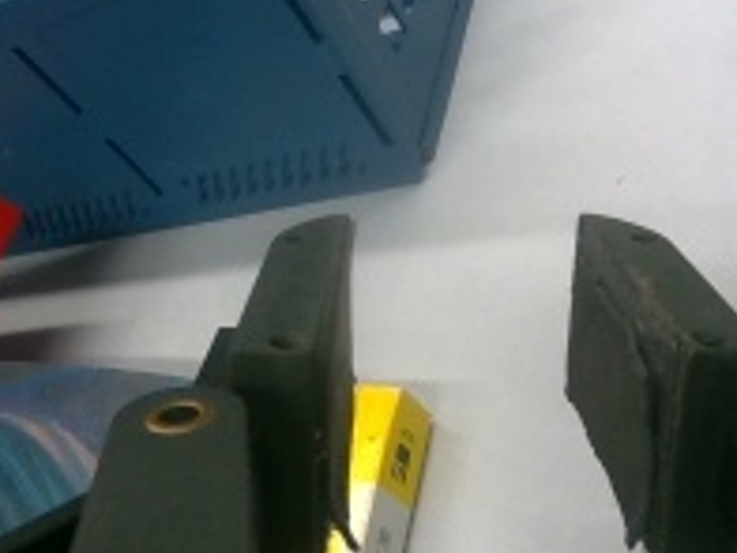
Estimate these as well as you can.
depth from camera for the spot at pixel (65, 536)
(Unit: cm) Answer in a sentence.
In camera coordinates, the spot at pixel (65, 536) has a depth of 6.8 cm.
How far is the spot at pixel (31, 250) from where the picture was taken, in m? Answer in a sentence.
The distance between the lens and the spot at pixel (31, 250) is 0.304 m.
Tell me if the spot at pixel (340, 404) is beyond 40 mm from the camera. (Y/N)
Y
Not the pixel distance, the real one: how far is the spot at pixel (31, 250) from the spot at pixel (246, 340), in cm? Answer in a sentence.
Measured in 3D, the distance from the spot at pixel (31, 250) to the spot at pixel (246, 340) is 25.6 cm.
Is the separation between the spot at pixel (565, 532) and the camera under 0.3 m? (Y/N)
Y
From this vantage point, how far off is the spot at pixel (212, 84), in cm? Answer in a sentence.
The range from the camera to the spot at pixel (212, 84) is 20.7 cm.
